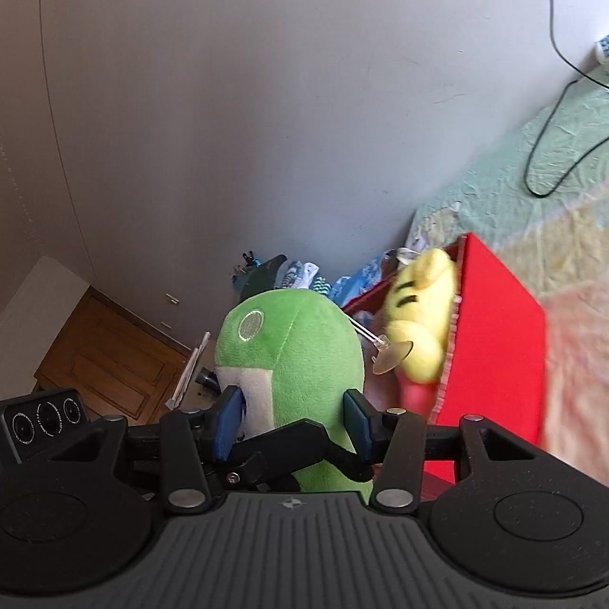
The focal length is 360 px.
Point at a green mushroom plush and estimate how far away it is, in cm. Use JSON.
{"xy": [285, 345], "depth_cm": 13.9}
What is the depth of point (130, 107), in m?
0.81
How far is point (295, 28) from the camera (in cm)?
50.2
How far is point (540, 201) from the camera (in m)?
0.36
